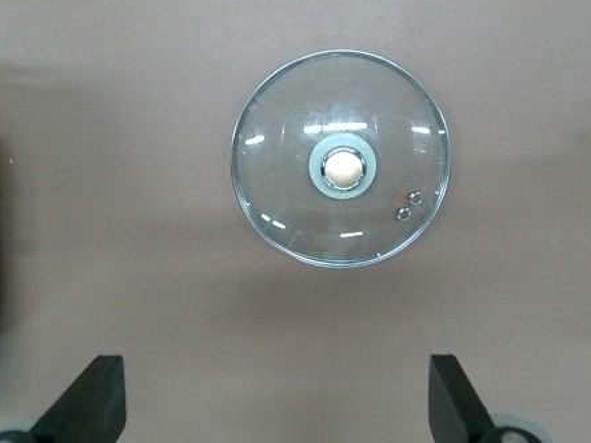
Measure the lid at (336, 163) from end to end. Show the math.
True size ~ 23.7 cm
Edges: (263, 236), (417, 83)
Size in pixels = sqrt((417 - 263)**2 + (236 - 83)**2) = 217 px
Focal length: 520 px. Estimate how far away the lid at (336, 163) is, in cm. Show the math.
Depth = focal length * true size / size in pixels = 520 * 23.7 / 217 = 56.8 cm
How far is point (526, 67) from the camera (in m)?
0.549
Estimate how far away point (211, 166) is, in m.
0.570
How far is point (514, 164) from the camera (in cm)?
56.4
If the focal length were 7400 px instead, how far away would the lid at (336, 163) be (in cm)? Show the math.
Depth = focal length * true size / size in pixels = 7400 * 23.7 / 217 = 808.2 cm
